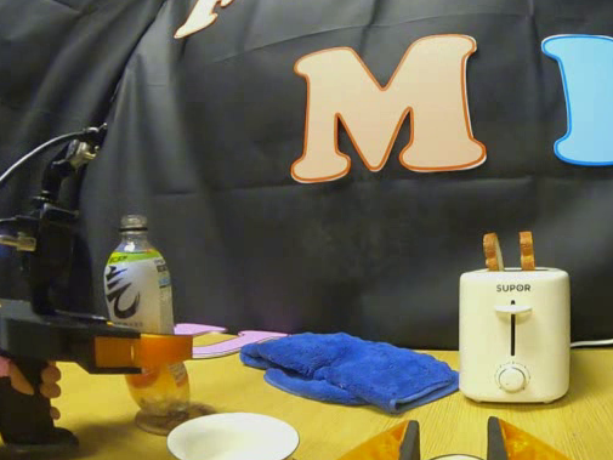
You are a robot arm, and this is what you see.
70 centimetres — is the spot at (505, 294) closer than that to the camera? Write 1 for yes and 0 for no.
1
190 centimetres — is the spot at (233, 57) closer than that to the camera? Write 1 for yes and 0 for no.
1
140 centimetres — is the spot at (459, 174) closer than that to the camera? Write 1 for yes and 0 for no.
1
